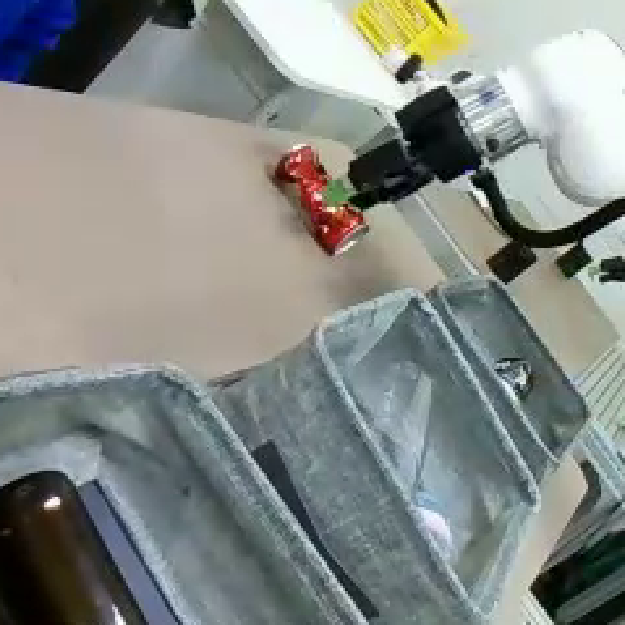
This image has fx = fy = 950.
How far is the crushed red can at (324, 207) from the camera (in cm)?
105.5
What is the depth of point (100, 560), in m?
0.416
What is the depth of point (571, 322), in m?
2.511
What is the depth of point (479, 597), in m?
0.615
